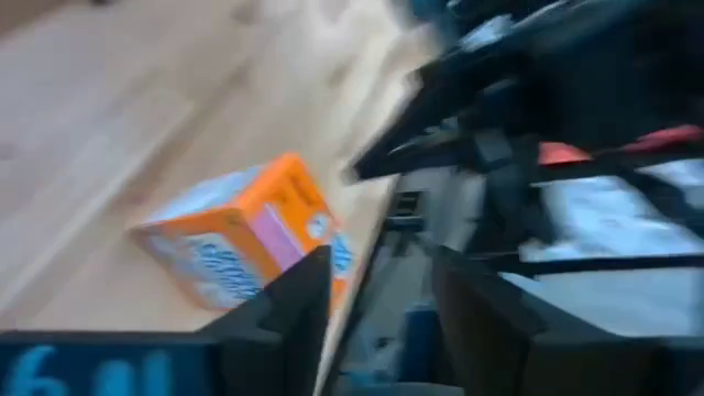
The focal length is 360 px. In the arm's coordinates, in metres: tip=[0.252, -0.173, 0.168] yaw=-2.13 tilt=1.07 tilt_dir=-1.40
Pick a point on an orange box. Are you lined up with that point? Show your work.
Orange box: pixel (231, 234)
Where the gripper would land if lowered straight down: (132, 282)
Gap right in the picture ~ -0.003 m
Gap up in the picture ~ 0.017 m
Picture right, in the arm's axes = (cos(yaw), sin(yaw)) = (cos(-2.13), sin(-2.13)) = (-0.531, -0.848)
Picture up, in the arm's axes = (-sin(yaw), cos(yaw)) = (0.848, -0.531)
Move = gap right * picture right + gap up * picture up = -0.003 * (-0.531, -0.848) + 0.017 * (0.848, -0.531) = (0.016, -0.006) m
Goal = tip + move = (0.252, -0.173) + (0.016, -0.006) = (0.268, -0.179) m
Length of the move = sqrt(0.016**2 + (-0.006)**2) = 0.017 m
Lined up (within 0.02 m)? 0.017 < 0.02, so yes
